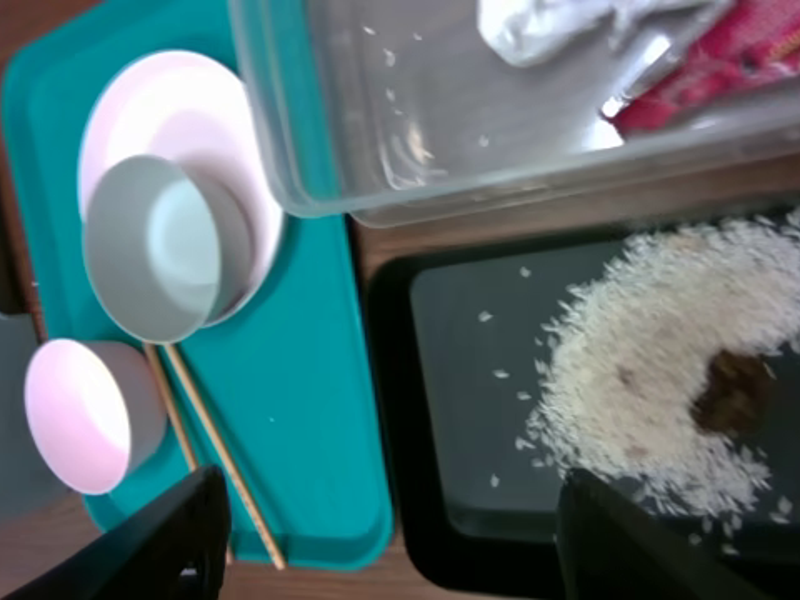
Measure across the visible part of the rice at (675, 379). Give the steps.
True size ≈ 13.7 cm
Opposite edges: (642, 480), (729, 221)
Size in pixels = √((729 − 642)² + (480 − 221)²) = 273 px
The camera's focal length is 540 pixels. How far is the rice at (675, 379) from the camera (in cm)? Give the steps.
Distance = focal length × true size ÷ size in pixels = 540 × 13.7 ÷ 273 = 27.1 cm
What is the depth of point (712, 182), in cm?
25.1
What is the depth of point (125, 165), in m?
0.352
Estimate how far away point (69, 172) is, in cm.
44.2
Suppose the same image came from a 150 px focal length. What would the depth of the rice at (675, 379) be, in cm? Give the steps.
Distance = focal length × true size ÷ size in pixels = 150 × 13.7 ÷ 273 = 7.5 cm
